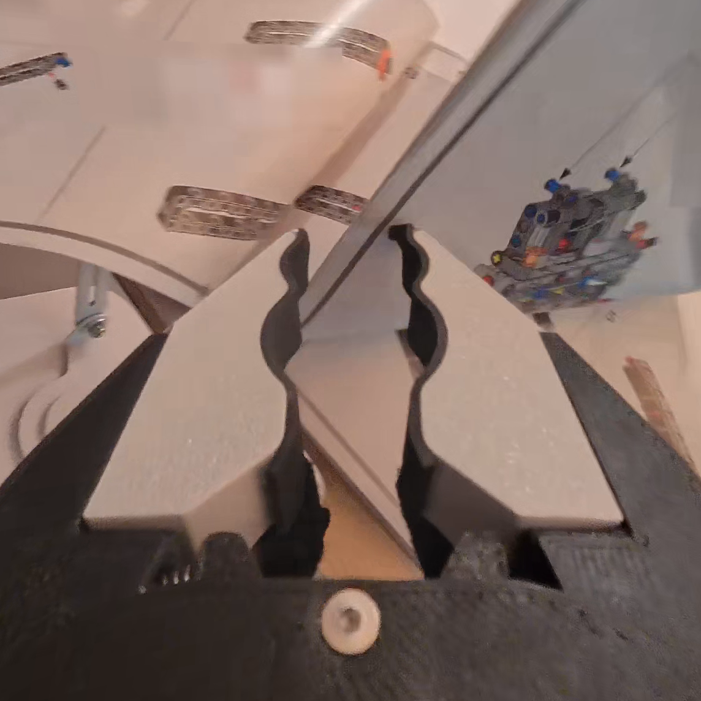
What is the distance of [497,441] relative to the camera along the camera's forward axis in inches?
2.96

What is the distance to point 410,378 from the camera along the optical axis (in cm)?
20.6

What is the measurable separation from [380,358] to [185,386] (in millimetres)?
127

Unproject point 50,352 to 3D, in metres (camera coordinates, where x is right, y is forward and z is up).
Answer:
(-0.204, 0.343, 0.003)

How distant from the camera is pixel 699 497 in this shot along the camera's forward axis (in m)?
0.068

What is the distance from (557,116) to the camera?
12.0 cm

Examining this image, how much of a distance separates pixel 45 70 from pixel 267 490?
207 millimetres

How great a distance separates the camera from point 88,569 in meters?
0.062

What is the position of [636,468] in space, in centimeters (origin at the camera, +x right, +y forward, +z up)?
(4.0, 7.2, -1.6)

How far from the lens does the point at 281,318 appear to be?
0.100m

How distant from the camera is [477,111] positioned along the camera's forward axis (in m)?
0.114

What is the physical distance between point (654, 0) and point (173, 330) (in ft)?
0.403

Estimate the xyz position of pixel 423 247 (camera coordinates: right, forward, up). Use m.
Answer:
(0.018, 0.118, 0.026)

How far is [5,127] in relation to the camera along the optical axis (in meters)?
0.174

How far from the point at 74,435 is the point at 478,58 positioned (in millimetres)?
109

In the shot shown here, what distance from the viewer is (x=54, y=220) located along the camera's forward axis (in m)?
0.150
